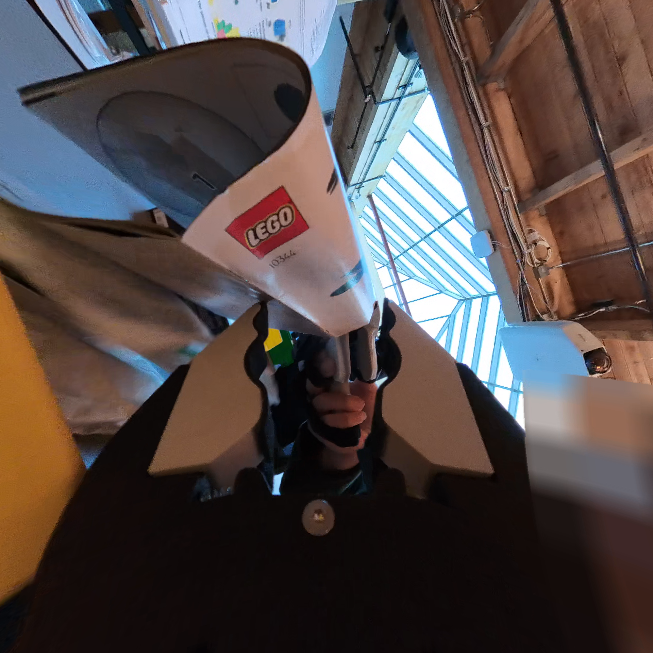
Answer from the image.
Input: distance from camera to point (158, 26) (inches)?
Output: ~14.6 in
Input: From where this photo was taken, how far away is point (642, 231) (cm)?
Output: ~195.0 cm
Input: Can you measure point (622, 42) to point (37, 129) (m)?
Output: ~3.098 m
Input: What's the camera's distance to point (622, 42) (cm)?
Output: ~175.2 cm
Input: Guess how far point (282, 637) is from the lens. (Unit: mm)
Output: ~38 mm
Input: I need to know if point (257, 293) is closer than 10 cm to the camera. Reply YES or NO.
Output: NO
